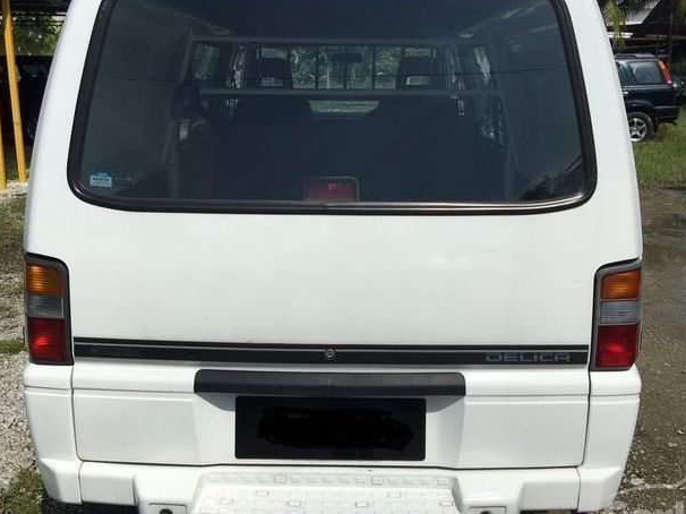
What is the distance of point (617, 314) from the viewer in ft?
7.80

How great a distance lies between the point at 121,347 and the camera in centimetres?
238

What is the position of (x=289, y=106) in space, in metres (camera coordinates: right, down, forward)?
(-0.16, -0.45, 2.55)

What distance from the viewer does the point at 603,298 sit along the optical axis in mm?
2371

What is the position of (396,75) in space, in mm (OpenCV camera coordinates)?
(169, -571, 2651)

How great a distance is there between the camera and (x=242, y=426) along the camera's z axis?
8.00ft

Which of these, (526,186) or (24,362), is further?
(24,362)

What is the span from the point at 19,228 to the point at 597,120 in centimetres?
767

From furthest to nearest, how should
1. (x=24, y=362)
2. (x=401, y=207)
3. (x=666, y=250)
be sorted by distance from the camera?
(x=666, y=250)
(x=24, y=362)
(x=401, y=207)

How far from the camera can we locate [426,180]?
239 centimetres

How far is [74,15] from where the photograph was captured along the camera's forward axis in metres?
2.42

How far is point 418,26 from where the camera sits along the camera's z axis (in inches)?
98.0

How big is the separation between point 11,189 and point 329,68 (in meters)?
9.55

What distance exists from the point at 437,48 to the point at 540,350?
97cm

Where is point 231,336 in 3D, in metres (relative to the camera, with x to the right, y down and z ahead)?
(-0.31, 0.22, 2.37)

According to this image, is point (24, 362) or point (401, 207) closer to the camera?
point (401, 207)

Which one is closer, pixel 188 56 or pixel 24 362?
pixel 188 56

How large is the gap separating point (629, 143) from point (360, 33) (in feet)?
2.81

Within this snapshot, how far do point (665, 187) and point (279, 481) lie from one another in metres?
9.97

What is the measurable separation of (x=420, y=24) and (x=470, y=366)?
1.01 meters

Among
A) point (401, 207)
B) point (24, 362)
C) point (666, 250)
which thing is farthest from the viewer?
point (666, 250)

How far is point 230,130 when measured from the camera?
2.52 metres

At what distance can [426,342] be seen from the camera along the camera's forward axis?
2.36m
